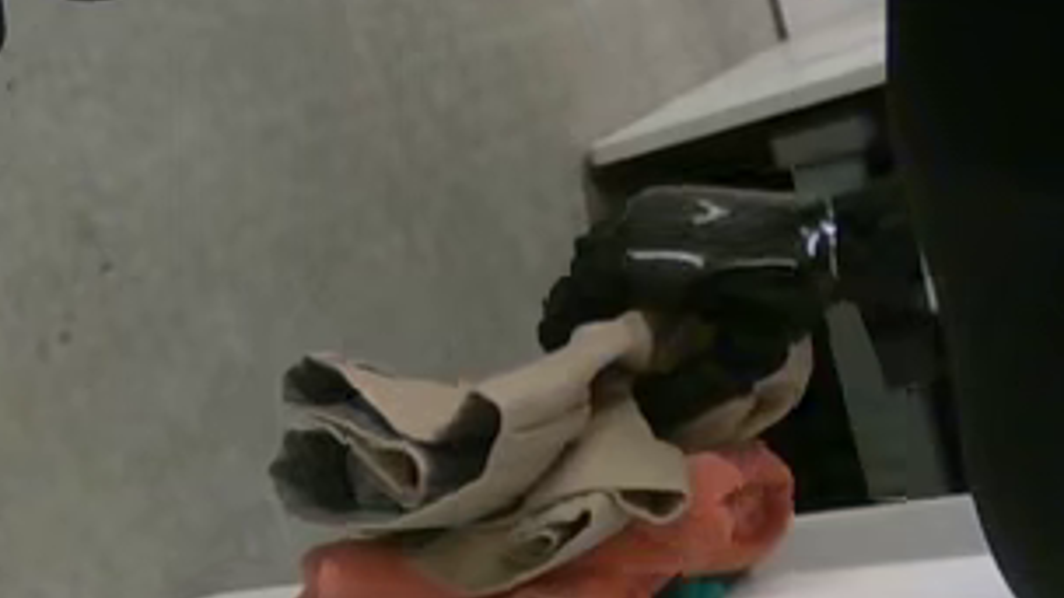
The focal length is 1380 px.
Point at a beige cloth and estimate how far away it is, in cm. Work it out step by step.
Location: (621, 477)
Opposite edges: (472, 596), (655, 439)
Size in the image = sqrt((655 - 472)^2 + (596 - 439)^2) = 241 px
True size: about 10.3 cm
Depth = focal length * true size / size in the image = 1380 * 10.3 / 241 = 59.0 cm
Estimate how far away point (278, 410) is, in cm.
115.8
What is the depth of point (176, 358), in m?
1.061
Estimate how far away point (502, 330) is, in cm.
151.6
